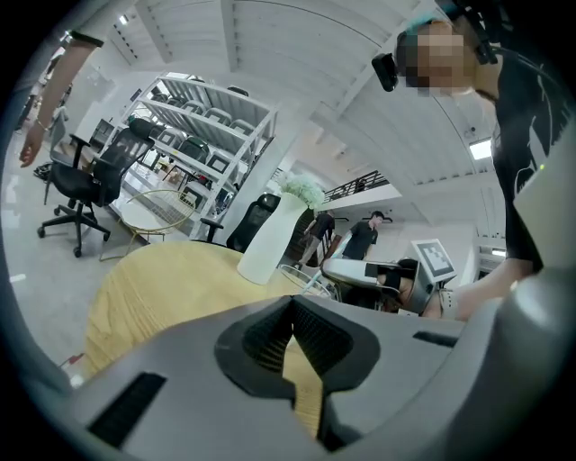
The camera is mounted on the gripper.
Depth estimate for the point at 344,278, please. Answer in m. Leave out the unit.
0.170
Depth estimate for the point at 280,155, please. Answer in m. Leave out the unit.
1.584
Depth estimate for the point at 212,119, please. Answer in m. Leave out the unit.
1.105
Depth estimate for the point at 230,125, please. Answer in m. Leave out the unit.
1.175
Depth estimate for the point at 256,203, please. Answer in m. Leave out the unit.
1.368
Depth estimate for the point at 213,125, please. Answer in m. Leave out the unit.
1.010
